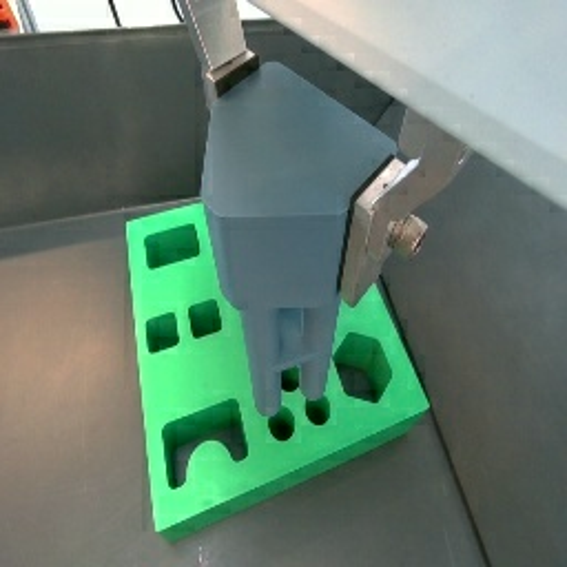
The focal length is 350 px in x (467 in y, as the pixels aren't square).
<question>How much distance separates the camera from the point at <375, 38>?</question>
<answer>Approximately 2.8 inches.</answer>
<question>What's the distance from my viewpoint to the point at <302, 333>?</question>
<answer>Approximately 7.5 inches.</answer>
<question>The point at <171, 439> is how far from the camera?</question>
<answer>Approximately 11.6 inches.</answer>
<question>How far off is the point at <240, 373> from whoever took this picture?</question>
<answer>Approximately 11.7 inches.</answer>
<question>What is the depth value of the point at <554, 295>?</question>
<answer>Approximately 11.3 inches.</answer>
